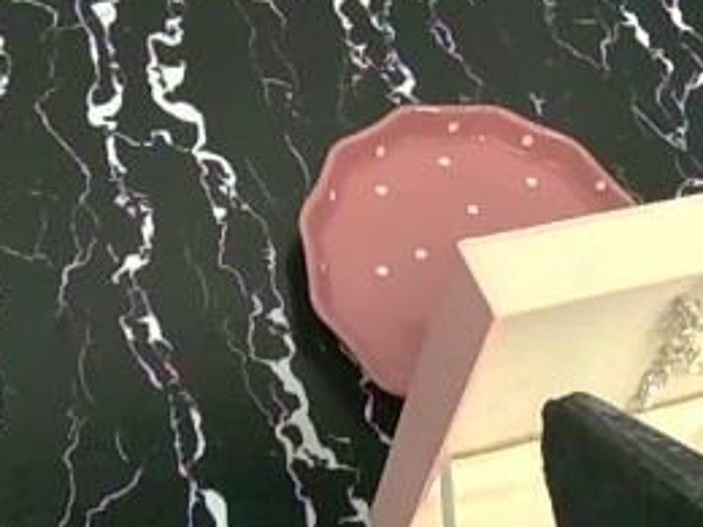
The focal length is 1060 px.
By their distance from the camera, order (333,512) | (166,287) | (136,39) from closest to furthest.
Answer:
(333,512) → (166,287) → (136,39)

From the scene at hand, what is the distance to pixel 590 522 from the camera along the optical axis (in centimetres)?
13.4

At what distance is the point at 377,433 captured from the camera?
20.93 inches

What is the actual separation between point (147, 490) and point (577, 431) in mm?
384

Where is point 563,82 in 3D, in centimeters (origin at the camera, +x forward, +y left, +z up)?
(67.3, -13.0, 11.3)

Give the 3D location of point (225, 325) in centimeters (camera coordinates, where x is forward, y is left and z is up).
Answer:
(54.3, 6.6, -3.2)

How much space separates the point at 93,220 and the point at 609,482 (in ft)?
1.526

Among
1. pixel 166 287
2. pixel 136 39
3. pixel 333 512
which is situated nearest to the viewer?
pixel 333 512

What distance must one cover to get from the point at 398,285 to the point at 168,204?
132 mm

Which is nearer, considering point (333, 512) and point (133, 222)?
point (333, 512)

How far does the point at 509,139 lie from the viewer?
0.621 meters

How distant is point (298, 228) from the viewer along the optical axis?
0.581 metres

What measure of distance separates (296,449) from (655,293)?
22.8cm

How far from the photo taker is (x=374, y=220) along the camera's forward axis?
58.2cm

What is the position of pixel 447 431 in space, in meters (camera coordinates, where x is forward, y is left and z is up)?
(0.339, -0.030, -0.053)

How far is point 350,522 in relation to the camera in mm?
506

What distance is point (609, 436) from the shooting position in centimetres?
12.9

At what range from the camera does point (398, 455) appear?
0.384 m

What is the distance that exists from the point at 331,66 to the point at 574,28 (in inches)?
6.62

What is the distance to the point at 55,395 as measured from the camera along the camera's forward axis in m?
0.506

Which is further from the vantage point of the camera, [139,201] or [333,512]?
[139,201]

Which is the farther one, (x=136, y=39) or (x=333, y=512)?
(x=136, y=39)
